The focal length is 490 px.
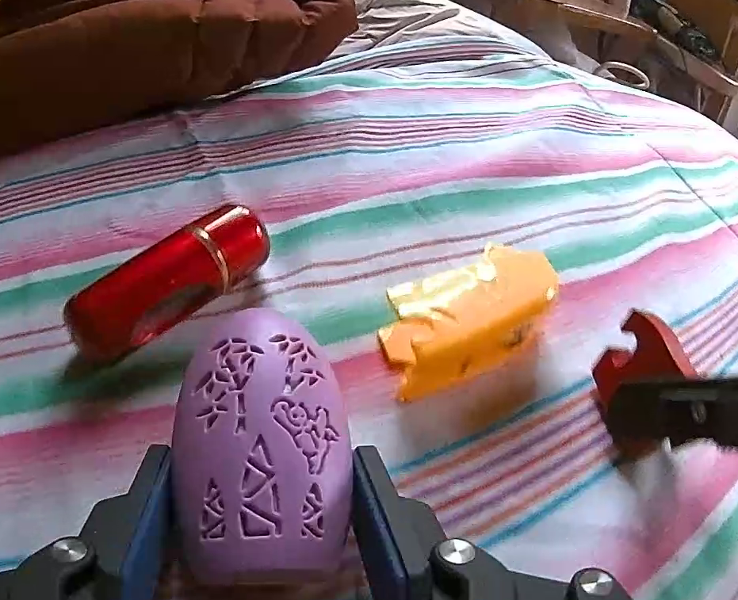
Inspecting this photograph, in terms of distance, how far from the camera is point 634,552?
0.120 metres

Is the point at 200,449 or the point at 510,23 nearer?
the point at 200,449

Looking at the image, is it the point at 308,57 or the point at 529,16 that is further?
the point at 529,16

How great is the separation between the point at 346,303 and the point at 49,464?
10.8cm

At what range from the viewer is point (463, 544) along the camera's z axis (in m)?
0.079

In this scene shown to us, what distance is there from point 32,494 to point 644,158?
0.400m

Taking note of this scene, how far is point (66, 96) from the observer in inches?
8.06

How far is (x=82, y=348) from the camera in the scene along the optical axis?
123mm

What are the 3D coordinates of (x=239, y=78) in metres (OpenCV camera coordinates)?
(-0.067, -0.126, 0.248)

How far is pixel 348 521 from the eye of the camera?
9.9cm

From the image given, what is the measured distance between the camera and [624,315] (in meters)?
0.192

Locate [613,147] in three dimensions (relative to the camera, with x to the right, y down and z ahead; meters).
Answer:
(0.181, -0.108, 0.310)

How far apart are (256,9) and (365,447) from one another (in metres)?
0.234

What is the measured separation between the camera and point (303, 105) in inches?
10.56

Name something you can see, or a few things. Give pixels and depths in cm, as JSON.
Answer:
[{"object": "brown quilted jacket", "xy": [81, 37], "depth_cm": 19.4}, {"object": "purple egg-shaped case", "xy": [258, 448], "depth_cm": 9.5}, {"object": "glossy red cylindrical case", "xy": [167, 282], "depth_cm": 13.6}, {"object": "block", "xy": [640, 366], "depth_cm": 14.4}]

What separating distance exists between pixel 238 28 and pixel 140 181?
9.9 centimetres

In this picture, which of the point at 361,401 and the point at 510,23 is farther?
the point at 510,23

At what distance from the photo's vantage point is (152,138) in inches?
8.90
